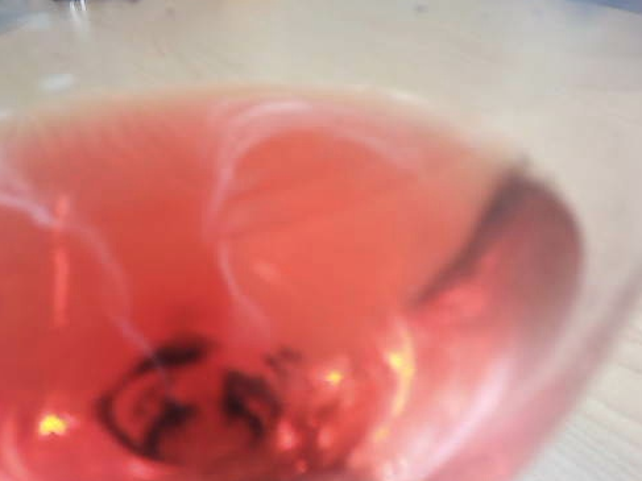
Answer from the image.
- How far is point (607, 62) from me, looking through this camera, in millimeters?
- I'd say 511 millimeters.
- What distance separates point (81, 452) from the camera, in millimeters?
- It's 200 millimeters away.
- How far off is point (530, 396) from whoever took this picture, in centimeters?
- It's 22.0 centimeters away.
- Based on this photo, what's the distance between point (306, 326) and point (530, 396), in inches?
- Straight line: 3.5 inches.
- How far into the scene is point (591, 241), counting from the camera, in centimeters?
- 30.1 centimeters, roughly.
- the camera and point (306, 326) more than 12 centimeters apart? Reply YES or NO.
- YES
